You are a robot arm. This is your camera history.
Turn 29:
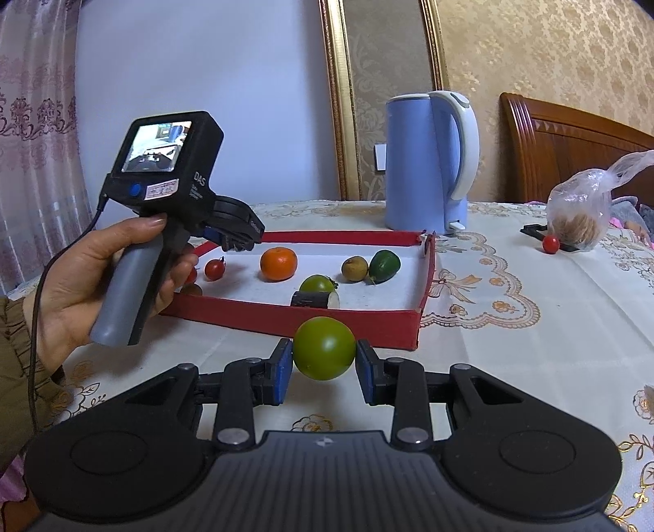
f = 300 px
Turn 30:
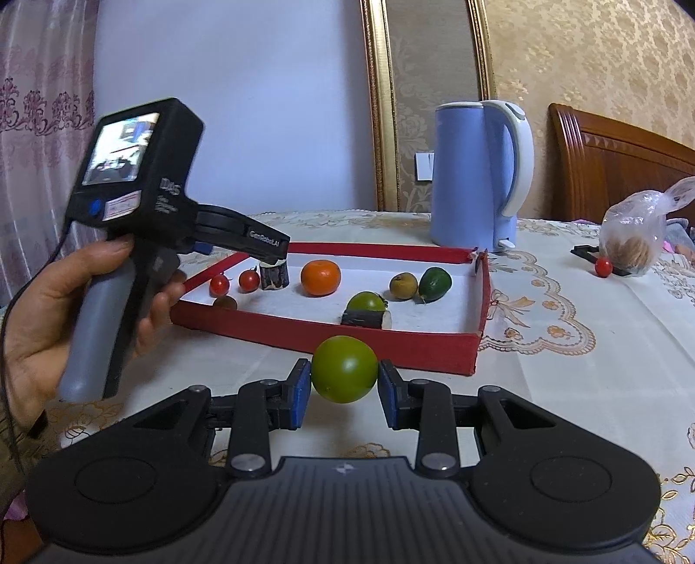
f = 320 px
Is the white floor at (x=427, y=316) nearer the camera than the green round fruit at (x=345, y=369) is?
nope
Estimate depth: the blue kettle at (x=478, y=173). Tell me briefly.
0.423m.
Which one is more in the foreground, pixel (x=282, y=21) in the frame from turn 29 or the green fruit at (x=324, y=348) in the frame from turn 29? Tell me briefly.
The green fruit at (x=324, y=348) in the frame from turn 29 sits closer.
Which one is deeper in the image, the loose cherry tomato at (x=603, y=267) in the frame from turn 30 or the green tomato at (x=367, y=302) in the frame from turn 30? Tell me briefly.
The loose cherry tomato is the farther one.
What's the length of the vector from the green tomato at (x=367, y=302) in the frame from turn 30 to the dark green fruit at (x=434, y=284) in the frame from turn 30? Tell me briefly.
approx 0.084m
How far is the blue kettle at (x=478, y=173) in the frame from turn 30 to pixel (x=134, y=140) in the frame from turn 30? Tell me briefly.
Straight line: 0.430m.
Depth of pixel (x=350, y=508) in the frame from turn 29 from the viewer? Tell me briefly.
0.038m.
